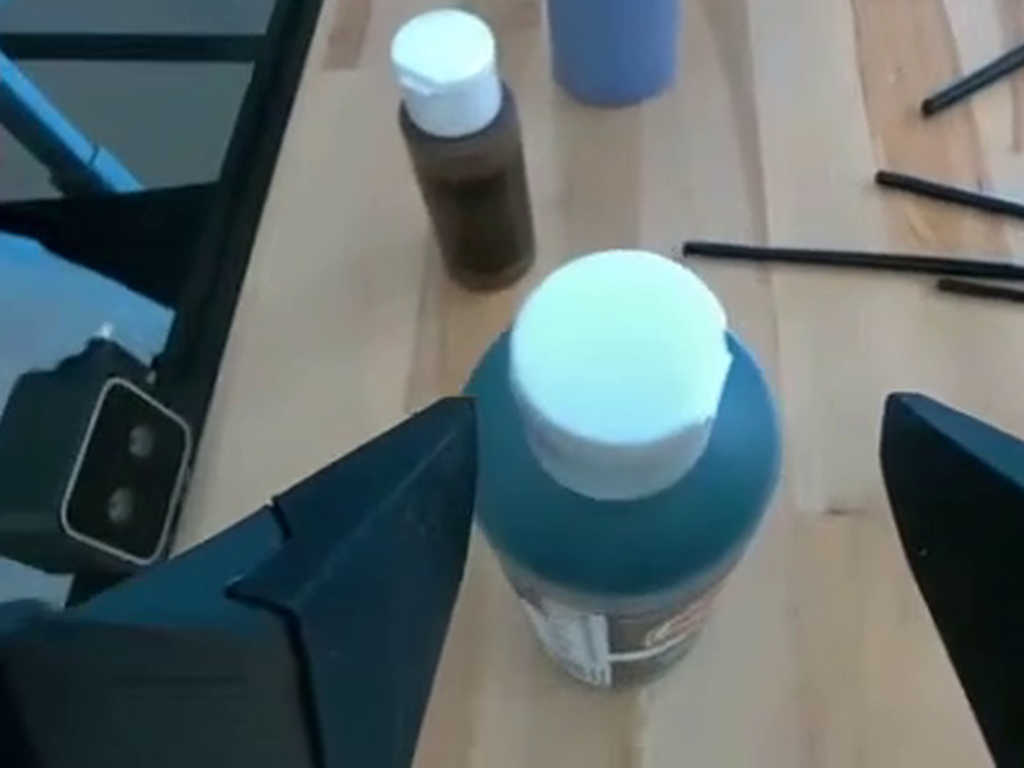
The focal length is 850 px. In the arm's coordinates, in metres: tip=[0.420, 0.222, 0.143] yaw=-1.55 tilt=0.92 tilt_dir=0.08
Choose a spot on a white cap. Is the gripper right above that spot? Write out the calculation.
White cap: pixel (618, 460)
Spot straight below the gripper: (702, 436)
Gap right in the image ≈ -0.011 m
Gap up in the image ≈ -0.005 m
Image right, in the arm's axes = (cos(yaw), sin(yaw)) = (cos(-1.55), sin(-1.55)) = (0.021, -1.000)
Image up, in the arm's axes = (-sin(yaw), cos(yaw)) = (1.000, 0.021)
Move = gap right * image right + gap up * image up = -0.011 * (0.021, -1.000) + (-0.005) * (1.000, 0.021) = (-0.005, 0.011) m
Target = tip + move = (0.420, 0.222) + (-0.005, 0.011) = (0.415, 0.233) m
Length of the move = sqrt((-0.005)^2 + 0.011^2) = 0.012 m
Lined up (within 0.02 m)? 0.012 < 0.02, so yes
